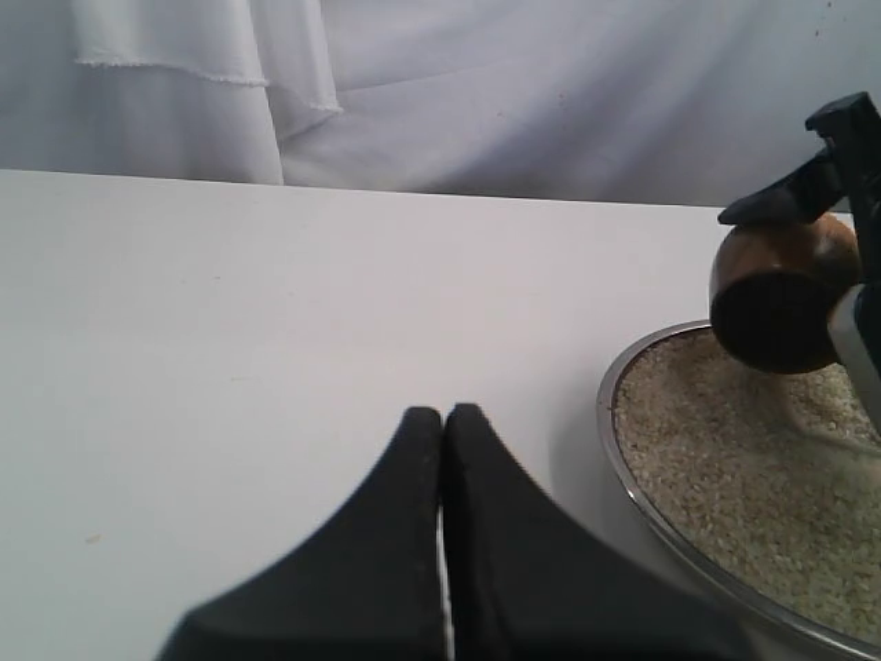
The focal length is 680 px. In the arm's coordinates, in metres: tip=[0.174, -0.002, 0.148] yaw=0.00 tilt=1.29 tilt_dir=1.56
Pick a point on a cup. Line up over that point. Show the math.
Cup: pixel (778, 289)
Spot straight below the gripper: below the image
Gap right in the image ≈ 0.170 m
Gap up in the image ≈ 0.195 m
Image right, in the arm's axes = (cos(yaw), sin(yaw)) = (cos(0.00), sin(0.00)) = (1.000, 0.000)
Image up, in the arm's axes = (-sin(yaw), cos(yaw)) = (0.000, 1.000)
Move = gap right × image right + gap up × image up = 0.170 × (1.000, 0.000) + 0.195 × (0.000, 1.000) = (0.170, 0.195) m
New position = tip + move = (0.174, -0.002) + (0.170, 0.195) = (0.344, 0.193) m
Length of the move = √(0.170² + 0.195²) = 0.259 m
Already lined up (within 0.02 m)? 0.259 ≥ 0.02, so no
